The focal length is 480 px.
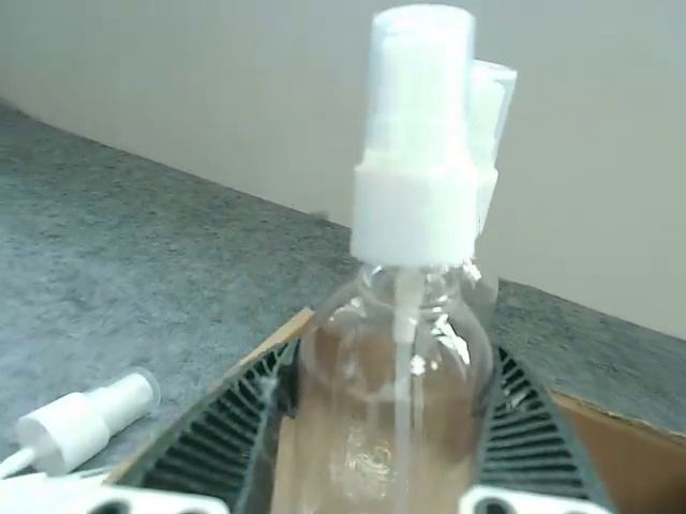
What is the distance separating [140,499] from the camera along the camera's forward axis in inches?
2.76

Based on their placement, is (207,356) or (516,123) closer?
(207,356)

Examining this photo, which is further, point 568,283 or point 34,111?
point 34,111

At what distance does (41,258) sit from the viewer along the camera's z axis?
0.27m

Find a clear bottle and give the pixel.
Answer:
(391, 407)

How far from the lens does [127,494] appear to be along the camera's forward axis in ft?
0.23

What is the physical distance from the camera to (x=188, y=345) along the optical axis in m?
0.23

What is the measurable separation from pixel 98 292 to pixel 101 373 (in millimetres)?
65

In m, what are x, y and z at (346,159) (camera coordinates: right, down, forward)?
(-0.007, -0.076, 0.370)

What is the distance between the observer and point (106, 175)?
0.40 meters

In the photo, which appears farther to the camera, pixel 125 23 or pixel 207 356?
pixel 125 23

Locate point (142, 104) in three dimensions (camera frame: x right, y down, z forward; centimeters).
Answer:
(-19.5, -14.1, 44.5)

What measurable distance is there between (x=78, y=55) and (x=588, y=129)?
45.3 cm

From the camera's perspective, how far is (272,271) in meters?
0.30

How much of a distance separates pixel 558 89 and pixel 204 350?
0.25 meters

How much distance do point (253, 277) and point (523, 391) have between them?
21.4 cm

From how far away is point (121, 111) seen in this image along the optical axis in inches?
18.11

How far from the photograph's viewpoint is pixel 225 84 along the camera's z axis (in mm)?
397
